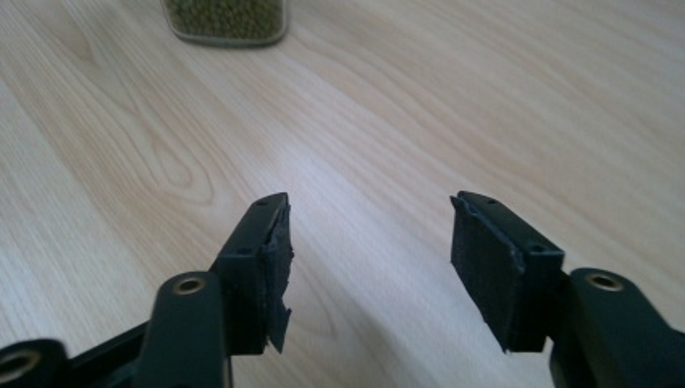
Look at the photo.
How far does the point at <298, 181> lie from the point of view of this shot? (Unit: mm) Answer in a sentence.
The point at <298, 181> lies at roughly 169 mm from the camera.

What's the depth to the point at <125, 199>? (Unit: mm) Answer in a sentence.
From the viewpoint of this photo, the point at <125, 199> is 151 mm away.

Compute the depth of the point at <243, 118> in camera coordinates. (Unit: mm) Answer in a sentence.
The camera is separated from the point at <243, 118> by 185 mm.

I'd like to know which is nearer the camera: the point at <136, 49> or the point at <365, 186>. Answer in a sentence.
Of the point at <136, 49> and the point at <365, 186>, the lower depth value goes to the point at <365, 186>.

the depth at the point at <592, 159>? (Unit: mm) Answer in a sentence.
The point at <592, 159> lies at roughly 206 mm from the camera.

I'm wondering how far the point at <243, 118> is from the point at <136, 49>. (Unit: mm) Answer in a sentence.
The distance of the point at <136, 49> from the point at <243, 118> is about 83 mm.

Could you estimate how far the point at <322, 44> is from the camera? (Unit: mm) Answer in a sentence.
The range from the camera to the point at <322, 44> is 230 mm.

I'd like to know the distance between the point at <298, 181> and the point at <322, 44>. (Unit: mm) Answer in a sentence.
Between the point at <298, 181> and the point at <322, 44>, the distance is 111 mm.

